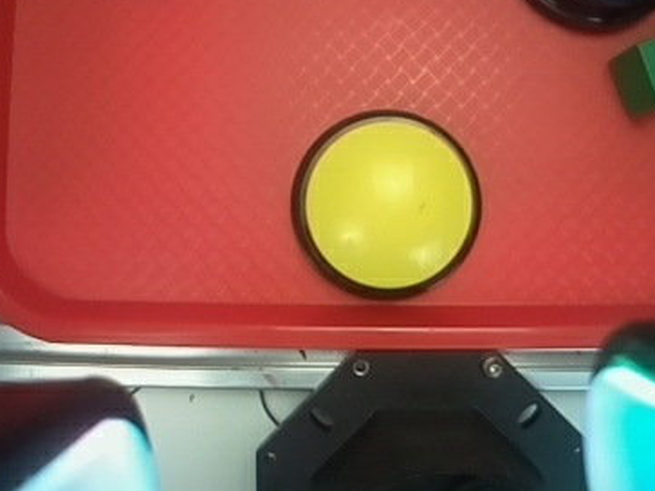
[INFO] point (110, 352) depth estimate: 297 mm
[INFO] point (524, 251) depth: 285 mm
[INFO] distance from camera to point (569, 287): 284 mm
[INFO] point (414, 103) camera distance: 285 mm
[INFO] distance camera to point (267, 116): 289 mm
